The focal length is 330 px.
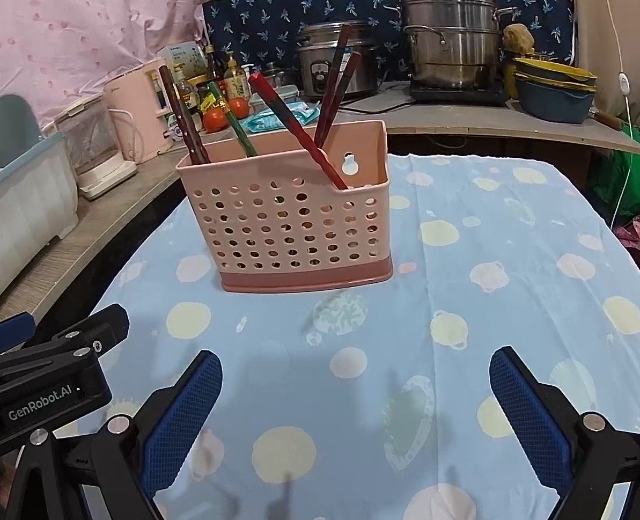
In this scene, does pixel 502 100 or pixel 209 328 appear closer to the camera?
pixel 209 328

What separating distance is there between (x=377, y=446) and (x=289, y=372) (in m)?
0.096

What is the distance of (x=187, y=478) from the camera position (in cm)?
19.6

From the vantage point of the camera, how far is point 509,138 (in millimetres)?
655

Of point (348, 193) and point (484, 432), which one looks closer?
point (484, 432)

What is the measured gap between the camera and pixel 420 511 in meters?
0.157

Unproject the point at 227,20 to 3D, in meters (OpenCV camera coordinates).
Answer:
(-0.417, -0.988, 1.083)

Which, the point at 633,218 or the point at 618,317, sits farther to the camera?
the point at 633,218

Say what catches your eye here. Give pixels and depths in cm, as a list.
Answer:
- pink perforated caddy (285, 217): 28.7 cm

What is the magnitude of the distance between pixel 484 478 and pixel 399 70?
1.306m

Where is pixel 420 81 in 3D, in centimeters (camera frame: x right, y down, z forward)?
(27.5, -51.4, 82.3)

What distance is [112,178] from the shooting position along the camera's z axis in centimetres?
61.6

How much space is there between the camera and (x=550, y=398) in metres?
0.063

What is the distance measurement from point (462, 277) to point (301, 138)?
0.674 ft

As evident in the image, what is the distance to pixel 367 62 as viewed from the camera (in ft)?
2.940

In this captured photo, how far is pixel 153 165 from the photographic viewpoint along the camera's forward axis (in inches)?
26.92

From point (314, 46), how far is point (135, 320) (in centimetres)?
89.0

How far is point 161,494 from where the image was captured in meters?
0.185
